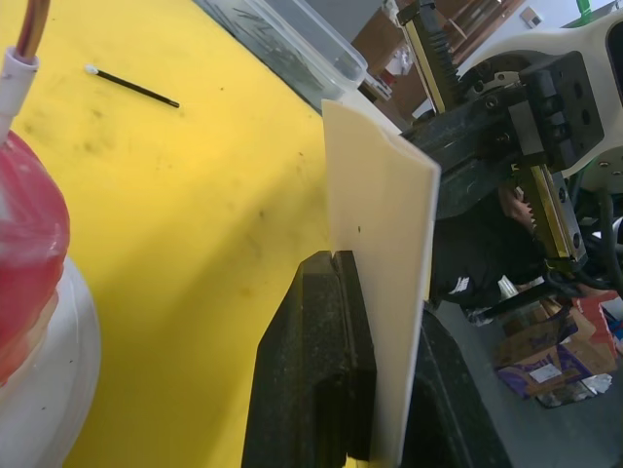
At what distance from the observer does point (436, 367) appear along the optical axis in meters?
0.060

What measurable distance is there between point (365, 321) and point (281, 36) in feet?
1.277

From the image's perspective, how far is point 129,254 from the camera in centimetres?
17.1

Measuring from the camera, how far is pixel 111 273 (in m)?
0.160

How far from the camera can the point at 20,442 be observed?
0.339 feet

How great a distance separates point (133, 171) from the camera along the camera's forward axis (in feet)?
0.661

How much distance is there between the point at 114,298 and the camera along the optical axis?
0.154 metres

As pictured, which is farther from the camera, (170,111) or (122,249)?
(170,111)

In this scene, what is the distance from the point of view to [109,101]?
222 millimetres

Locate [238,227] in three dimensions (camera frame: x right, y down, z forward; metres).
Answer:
(-0.043, -0.004, 0.226)

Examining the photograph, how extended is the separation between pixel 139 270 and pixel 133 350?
0.120 ft

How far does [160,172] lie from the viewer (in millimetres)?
213

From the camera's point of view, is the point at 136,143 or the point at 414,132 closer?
the point at 414,132

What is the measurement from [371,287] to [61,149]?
181 millimetres

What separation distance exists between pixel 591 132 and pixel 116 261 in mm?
188

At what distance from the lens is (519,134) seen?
0.129m

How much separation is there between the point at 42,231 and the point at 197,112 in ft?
0.658

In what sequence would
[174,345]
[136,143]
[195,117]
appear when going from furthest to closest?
1. [195,117]
2. [136,143]
3. [174,345]

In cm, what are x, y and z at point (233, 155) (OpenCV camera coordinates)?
(-5.5, -5.4, 26.6)

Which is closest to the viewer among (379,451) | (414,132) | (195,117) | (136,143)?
(379,451)

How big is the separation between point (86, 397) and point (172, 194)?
115 mm

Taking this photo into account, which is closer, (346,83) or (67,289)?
(67,289)

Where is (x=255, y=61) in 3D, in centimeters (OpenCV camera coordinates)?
(-5.8, -17.5, 38.9)
